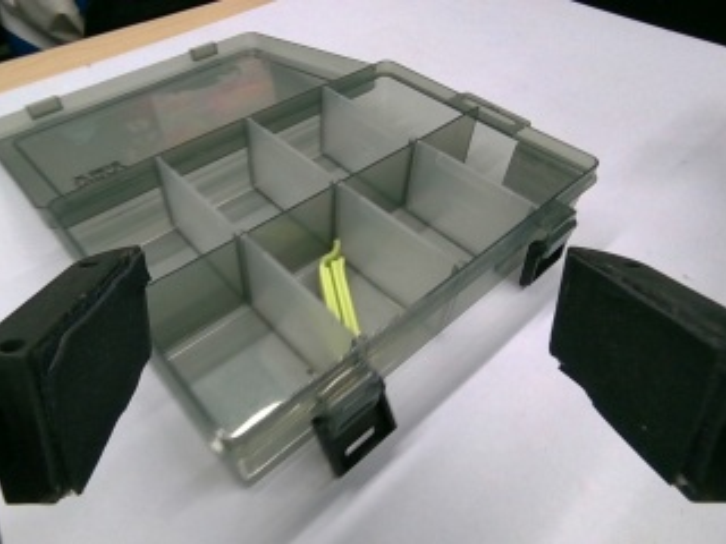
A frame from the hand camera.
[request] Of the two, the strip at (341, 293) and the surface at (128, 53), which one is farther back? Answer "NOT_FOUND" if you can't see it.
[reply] the surface at (128, 53)
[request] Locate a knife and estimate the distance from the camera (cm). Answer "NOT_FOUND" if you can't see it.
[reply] NOT_FOUND
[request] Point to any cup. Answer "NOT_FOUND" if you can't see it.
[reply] NOT_FOUND
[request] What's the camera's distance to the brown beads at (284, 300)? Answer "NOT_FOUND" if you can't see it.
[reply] NOT_FOUND
